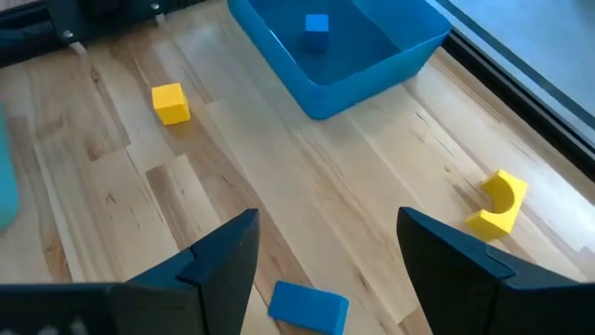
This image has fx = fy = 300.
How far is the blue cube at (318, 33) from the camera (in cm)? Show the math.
Actual size ≈ 3.0 cm
Edges: (304, 33), (328, 33)
Size in the image = 328 − 304 = 24 px
Depth = focal length × actual size ÷ size in the image = 300 × 3.0 ÷ 24 = 37.5 cm
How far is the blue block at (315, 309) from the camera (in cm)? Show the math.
Actual size ≈ 6.3 cm
Edges: (272, 299), (345, 317)
Size in the image = √((345 − 272)² + (317 − 299)²) = 75 px
Depth = focal length × actual size ÷ size in the image = 300 × 6.3 ÷ 75 = 25.2 cm
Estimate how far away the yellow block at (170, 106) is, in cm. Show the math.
Actual size ≈ 4.1 cm
Edges: (166, 84), (174, 123)
Size in the image = √((174 − 166)² + (123 − 84)²) = 40 px
Depth = focal length × actual size ÷ size in the image = 300 × 4.1 ÷ 40 = 30.8 cm
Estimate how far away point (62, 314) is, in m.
0.04
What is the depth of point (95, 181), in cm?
30.0
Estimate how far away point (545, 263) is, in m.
0.29
